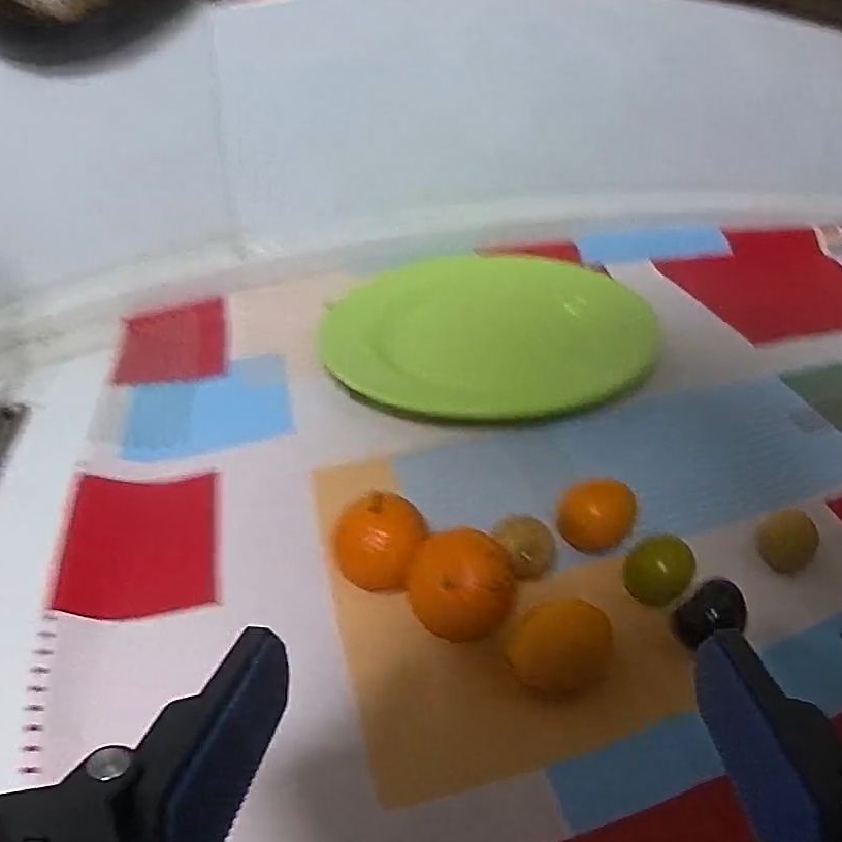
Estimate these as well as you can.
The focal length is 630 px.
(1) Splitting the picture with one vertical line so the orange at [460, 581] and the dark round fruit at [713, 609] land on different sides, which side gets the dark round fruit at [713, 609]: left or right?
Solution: Right
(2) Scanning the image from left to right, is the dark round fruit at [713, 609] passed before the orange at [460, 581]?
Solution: No
